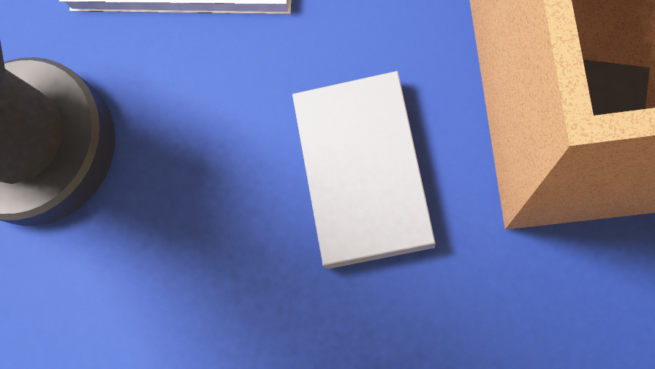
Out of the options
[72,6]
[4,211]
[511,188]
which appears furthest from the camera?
[72,6]

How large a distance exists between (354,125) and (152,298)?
0.19 metres

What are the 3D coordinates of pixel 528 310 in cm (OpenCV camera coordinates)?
(13.6, 8.5, 47.4)

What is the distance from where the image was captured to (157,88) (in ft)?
1.79

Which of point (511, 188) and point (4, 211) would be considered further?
point (4, 211)

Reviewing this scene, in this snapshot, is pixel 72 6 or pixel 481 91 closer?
pixel 481 91

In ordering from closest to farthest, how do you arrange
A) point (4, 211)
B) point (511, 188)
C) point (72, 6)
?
1. point (511, 188)
2. point (4, 211)
3. point (72, 6)

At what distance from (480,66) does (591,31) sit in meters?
0.08

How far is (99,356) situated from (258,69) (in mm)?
242

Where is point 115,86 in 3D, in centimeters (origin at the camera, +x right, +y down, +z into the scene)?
(-16.7, -7.7, 55.0)

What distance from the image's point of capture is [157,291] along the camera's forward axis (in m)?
0.51

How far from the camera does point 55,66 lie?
52.1 centimetres

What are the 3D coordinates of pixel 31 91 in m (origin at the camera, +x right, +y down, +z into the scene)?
(-0.203, -0.063, 0.479)

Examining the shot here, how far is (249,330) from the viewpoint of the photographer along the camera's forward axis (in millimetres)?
495

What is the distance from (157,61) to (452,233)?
26.5 cm

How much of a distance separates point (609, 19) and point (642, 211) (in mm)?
144

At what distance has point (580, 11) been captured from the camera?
0.51m

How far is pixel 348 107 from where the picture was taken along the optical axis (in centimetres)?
49.4

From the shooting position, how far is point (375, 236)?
1.549 ft

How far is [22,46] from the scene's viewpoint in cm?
56.8

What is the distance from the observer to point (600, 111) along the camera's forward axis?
464 millimetres

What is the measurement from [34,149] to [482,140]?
12.36 inches
